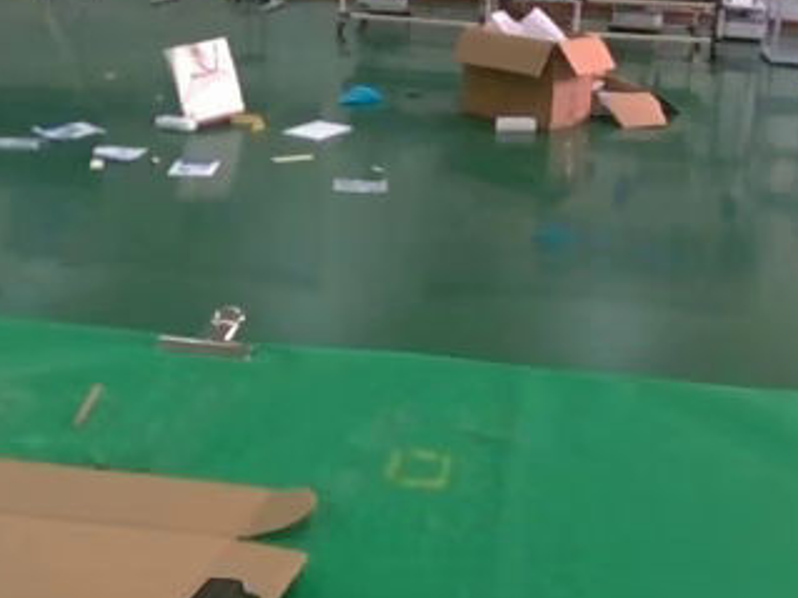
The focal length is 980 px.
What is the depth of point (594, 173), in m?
4.02
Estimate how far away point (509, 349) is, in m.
2.51
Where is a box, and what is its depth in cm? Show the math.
Location: (516, 76)
Endpoints: (464, 73), (593, 84)
Span in pixels = √((593 − 464)² + (84 − 73)²) = 129 px
Actual span ≈ 59.5 cm
Distance = focal length × actual span / span in pixels = 980 × 59.5 / 129 = 452.0 cm
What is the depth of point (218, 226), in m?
3.12
